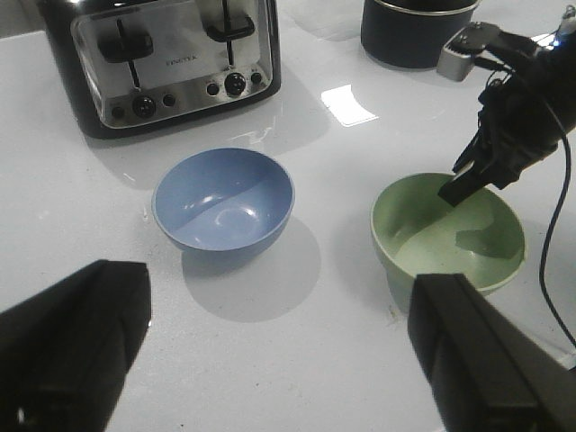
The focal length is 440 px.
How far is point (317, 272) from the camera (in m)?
0.429
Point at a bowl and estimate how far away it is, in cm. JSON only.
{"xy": [423, 236], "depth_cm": 45.1}
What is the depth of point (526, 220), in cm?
47.2
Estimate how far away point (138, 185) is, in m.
0.509
